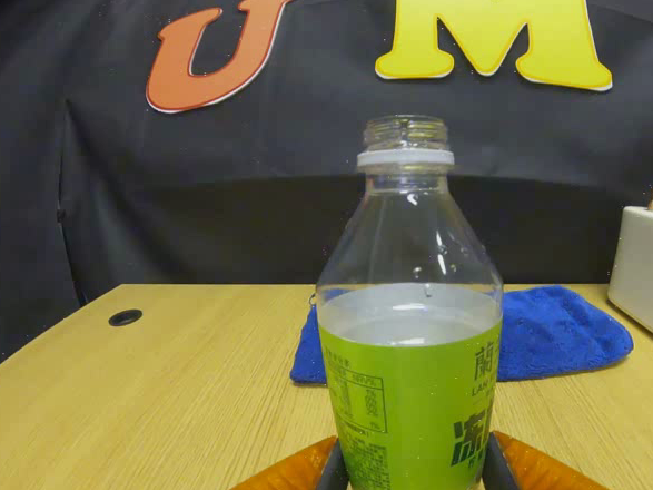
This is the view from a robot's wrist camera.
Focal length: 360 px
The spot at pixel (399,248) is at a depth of 9.3 cm.
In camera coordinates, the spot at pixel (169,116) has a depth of 54.6 cm.
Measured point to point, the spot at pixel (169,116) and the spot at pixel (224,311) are 39.5 cm apart.
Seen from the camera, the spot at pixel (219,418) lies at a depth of 23.2 cm.
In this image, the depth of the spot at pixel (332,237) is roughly 51.6 cm.
